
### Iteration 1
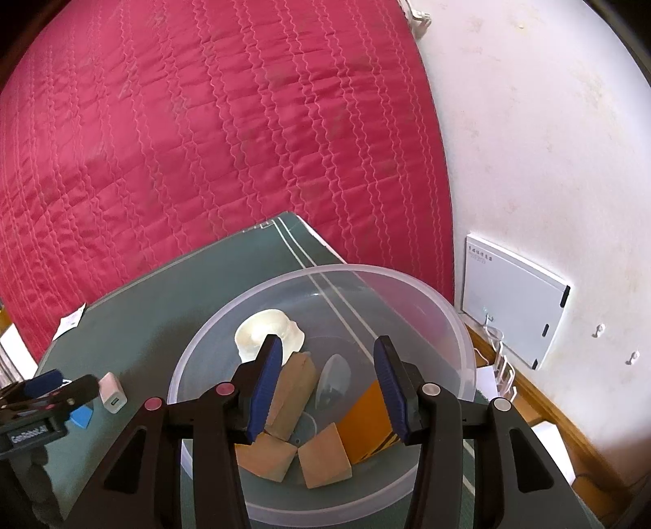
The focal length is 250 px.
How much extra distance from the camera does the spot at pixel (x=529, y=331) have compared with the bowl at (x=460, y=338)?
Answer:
419 mm
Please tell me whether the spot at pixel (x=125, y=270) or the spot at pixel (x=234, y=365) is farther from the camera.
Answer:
the spot at pixel (x=125, y=270)
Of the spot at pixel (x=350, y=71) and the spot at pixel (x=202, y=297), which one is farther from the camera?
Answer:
the spot at pixel (x=350, y=71)

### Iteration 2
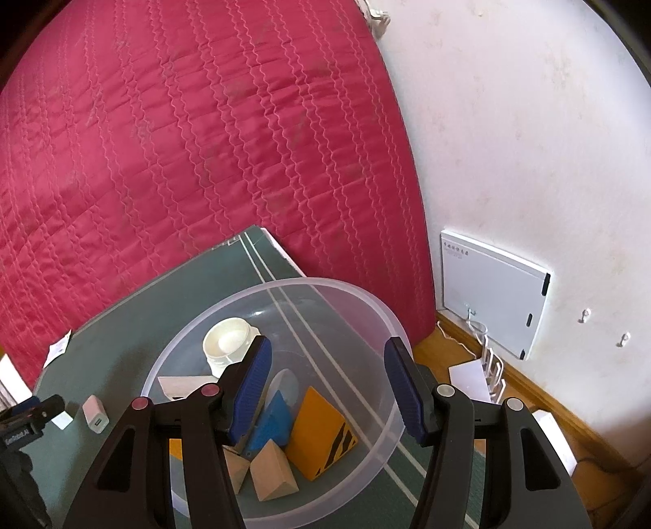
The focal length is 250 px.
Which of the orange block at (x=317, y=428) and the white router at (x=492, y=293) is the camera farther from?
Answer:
the white router
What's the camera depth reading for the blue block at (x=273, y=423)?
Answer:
131 mm

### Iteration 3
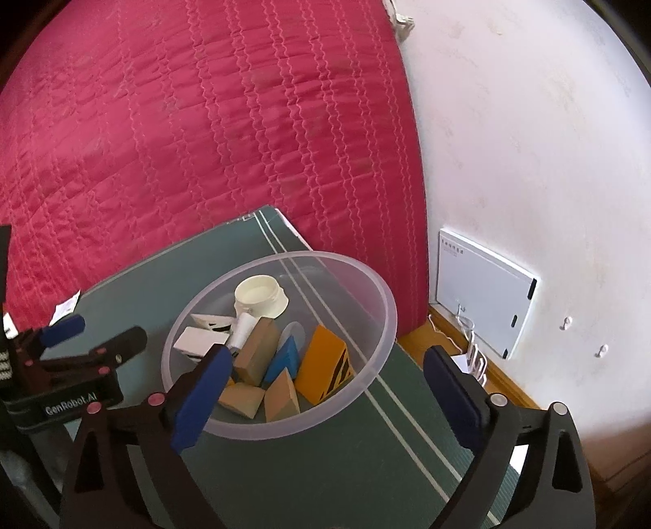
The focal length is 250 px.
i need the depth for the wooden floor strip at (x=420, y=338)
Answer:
1046 mm
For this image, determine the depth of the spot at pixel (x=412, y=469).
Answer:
119 mm
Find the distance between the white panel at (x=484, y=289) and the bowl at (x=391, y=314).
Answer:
667 mm
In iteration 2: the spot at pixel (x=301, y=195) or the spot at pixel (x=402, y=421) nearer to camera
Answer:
the spot at pixel (x=402, y=421)
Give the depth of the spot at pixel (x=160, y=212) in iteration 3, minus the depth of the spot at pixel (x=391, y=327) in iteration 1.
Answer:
314 mm
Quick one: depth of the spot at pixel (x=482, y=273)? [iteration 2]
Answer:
652 mm
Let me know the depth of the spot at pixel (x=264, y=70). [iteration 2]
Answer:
438 mm
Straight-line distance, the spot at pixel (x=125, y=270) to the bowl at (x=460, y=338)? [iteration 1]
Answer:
697 mm
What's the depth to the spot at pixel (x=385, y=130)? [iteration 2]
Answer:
612 mm
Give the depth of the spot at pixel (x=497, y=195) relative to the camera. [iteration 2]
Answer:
500 mm
